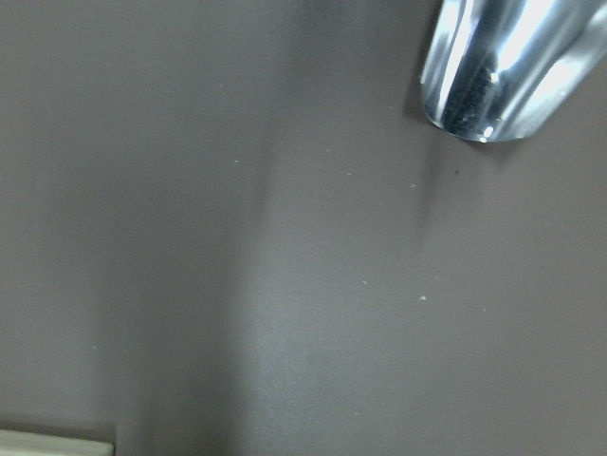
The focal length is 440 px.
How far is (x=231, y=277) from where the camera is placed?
27.1cm

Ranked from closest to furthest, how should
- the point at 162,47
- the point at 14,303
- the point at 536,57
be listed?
the point at 536,57 < the point at 162,47 < the point at 14,303

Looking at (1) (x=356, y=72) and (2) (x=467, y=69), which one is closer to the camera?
(2) (x=467, y=69)

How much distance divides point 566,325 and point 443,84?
0.569 ft

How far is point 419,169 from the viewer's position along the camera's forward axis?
0.864 feet

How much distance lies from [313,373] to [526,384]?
0.458ft

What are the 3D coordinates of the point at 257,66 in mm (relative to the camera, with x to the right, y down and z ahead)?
(-27, -92, 253)

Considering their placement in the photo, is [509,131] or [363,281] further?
[363,281]

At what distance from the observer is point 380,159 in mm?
262

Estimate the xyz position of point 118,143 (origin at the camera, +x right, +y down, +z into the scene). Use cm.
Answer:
(-11.0, -4.9, 25.8)

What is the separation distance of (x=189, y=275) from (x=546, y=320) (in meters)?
0.228

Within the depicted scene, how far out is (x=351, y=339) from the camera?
0.279 meters

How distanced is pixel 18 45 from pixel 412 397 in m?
0.319

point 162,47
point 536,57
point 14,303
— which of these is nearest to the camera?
point 536,57

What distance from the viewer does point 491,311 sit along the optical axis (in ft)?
0.911

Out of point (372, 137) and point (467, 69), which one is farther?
point (372, 137)

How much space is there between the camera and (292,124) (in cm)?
25.8

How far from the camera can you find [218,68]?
25.3 centimetres

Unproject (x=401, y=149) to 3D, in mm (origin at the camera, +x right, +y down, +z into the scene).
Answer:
(58, -46, 261)

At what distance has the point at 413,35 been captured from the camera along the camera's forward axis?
0.252 m

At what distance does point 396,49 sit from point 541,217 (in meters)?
0.134

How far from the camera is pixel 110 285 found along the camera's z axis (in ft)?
0.888

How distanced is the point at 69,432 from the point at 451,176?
0.293 metres
